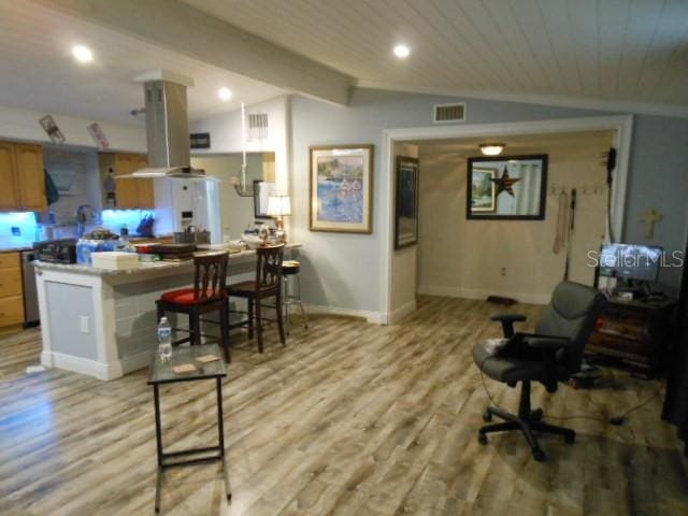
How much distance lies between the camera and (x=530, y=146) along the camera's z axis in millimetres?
5746

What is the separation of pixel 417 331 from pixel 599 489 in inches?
108

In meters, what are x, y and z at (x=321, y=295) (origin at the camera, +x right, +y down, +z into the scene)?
(-0.27, 0.46, 5.54)

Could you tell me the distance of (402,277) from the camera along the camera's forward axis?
5469mm

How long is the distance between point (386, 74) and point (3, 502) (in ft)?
14.0

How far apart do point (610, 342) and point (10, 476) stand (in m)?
4.35

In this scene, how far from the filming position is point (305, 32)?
10.8ft

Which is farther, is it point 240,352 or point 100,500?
point 240,352

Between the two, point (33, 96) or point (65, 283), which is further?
point (33, 96)

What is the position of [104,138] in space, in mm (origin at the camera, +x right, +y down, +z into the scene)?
(-3114, -1560, 5809)

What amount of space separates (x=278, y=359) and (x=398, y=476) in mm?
1911

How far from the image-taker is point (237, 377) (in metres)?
3.65

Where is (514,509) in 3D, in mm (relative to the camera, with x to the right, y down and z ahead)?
(816, 1202, 2137)

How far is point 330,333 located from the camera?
15.9 feet

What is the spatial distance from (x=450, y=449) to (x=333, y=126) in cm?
379

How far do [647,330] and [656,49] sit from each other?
2.28 meters

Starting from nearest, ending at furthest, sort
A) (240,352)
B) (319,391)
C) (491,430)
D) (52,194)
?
(491,430), (319,391), (240,352), (52,194)

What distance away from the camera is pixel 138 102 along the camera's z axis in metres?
5.05

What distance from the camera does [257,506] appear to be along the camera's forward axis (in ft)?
7.04

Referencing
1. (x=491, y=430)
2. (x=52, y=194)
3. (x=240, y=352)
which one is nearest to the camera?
(x=491, y=430)

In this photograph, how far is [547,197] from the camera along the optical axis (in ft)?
19.5

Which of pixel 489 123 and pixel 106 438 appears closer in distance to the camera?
pixel 106 438

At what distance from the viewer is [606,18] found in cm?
202
